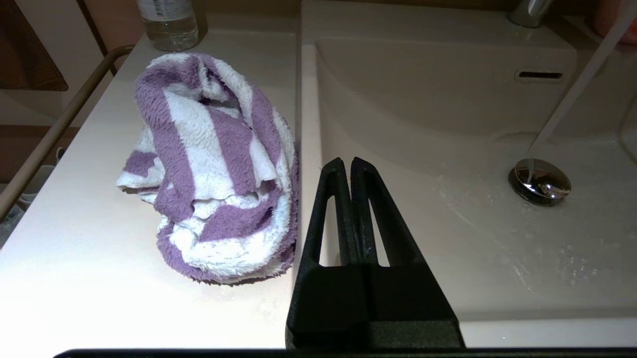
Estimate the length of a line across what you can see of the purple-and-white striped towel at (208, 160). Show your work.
Real span ≈ 16.8 cm
Endpoints: (204, 281), (213, 57)
Span in pixels = √((213 − 204)² + (281 − 57)²) = 224 px
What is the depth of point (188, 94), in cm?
25.0
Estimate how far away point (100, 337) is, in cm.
19.8
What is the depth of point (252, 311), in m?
0.215
